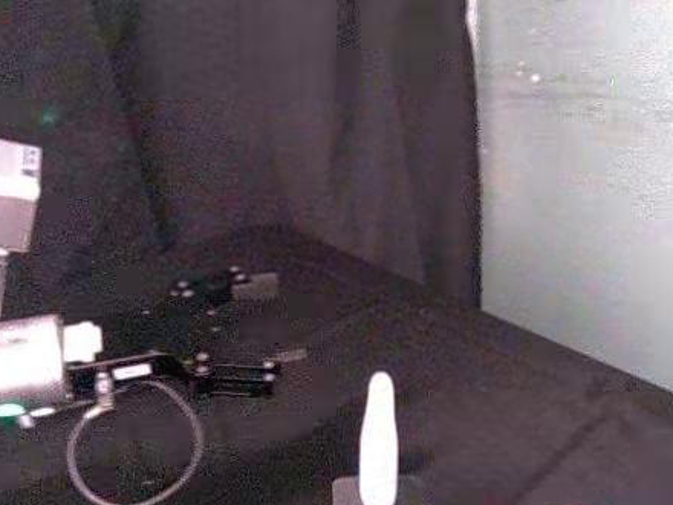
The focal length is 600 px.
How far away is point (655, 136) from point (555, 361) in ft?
1.19

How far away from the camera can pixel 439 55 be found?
867mm

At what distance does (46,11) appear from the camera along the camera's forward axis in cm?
68.7

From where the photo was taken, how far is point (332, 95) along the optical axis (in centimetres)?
88.4

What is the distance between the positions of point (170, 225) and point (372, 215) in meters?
0.31

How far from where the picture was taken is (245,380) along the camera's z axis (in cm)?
38.5

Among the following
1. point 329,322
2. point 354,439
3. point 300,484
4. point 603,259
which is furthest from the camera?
point 603,259

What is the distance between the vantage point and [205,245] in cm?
87.8

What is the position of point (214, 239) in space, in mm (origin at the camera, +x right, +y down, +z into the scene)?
(-181, -19, 900)

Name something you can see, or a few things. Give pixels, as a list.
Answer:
- spoon [378,430]

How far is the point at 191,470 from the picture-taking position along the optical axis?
41.0cm

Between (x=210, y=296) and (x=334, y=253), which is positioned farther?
(x=334, y=253)

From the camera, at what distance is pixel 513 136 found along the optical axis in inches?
35.09

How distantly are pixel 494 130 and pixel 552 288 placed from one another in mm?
256

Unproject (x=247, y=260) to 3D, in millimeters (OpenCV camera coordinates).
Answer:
(-121, 12, 816)

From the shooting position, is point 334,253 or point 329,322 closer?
point 329,322

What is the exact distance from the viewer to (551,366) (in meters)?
0.52

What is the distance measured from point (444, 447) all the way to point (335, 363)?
0.488ft
